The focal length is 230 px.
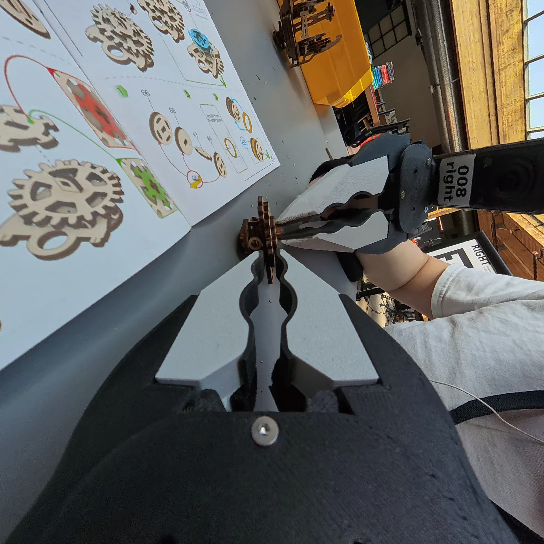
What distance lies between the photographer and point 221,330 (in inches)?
3.14

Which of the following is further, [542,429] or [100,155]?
[542,429]

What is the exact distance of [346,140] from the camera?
2.81 metres

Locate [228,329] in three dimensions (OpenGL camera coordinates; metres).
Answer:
(-0.015, -0.020, -0.080)

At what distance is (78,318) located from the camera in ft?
0.26

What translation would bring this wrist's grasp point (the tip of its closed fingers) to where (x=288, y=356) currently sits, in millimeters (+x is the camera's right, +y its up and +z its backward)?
(6, -41, 82)

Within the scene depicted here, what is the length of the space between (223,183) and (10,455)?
0.14 meters

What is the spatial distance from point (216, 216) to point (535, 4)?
7944 mm

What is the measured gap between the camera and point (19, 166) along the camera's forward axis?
0.202 ft

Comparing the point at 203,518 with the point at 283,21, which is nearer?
the point at 203,518

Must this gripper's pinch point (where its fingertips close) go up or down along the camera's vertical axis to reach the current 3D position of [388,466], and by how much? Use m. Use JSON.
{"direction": "down", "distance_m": 0.053}

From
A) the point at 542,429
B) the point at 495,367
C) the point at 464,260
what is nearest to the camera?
the point at 542,429

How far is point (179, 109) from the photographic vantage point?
133mm

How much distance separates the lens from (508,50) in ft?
15.02

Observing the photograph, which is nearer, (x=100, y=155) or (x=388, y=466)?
(x=388, y=466)

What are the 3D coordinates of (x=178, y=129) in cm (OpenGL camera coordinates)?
(-5.3, 8.1, -12.9)

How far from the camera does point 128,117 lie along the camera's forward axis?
106 millimetres

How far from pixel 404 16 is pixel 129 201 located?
26.113 ft

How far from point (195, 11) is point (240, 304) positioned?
9.10 inches

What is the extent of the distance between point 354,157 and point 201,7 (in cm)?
17.4

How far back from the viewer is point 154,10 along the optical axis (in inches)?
5.42

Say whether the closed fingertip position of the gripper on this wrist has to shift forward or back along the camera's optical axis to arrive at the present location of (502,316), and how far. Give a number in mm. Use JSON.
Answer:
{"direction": "forward", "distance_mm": 143}

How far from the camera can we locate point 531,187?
0.14m

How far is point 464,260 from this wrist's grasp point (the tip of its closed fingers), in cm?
89.0

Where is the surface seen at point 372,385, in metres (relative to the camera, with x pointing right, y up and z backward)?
(0.028, -0.031, -0.063)

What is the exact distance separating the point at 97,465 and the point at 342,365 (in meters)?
0.06

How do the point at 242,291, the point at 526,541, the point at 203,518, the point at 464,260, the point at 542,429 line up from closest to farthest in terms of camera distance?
the point at 203,518 < the point at 242,291 < the point at 526,541 < the point at 542,429 < the point at 464,260
